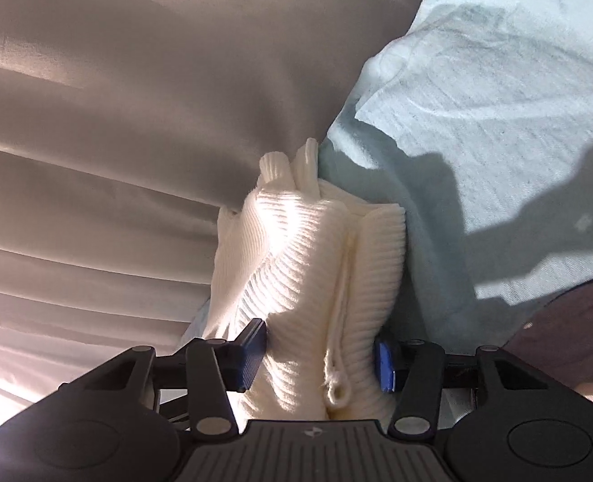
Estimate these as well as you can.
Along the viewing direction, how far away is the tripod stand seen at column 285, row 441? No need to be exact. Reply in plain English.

I'd need a view that shows the tripod stand, and this one doesn't.

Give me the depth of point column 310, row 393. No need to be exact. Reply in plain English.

120 mm, roughly.

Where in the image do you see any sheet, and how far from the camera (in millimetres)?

column 511, row 77, 114 mm

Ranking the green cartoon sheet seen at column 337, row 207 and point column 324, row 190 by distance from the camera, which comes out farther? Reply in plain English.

There isn't a green cartoon sheet in this view.

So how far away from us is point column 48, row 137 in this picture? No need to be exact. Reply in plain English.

It's roughly 285 mm from the lens.

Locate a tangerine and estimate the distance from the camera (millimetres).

This photo doesn't show any tangerine.

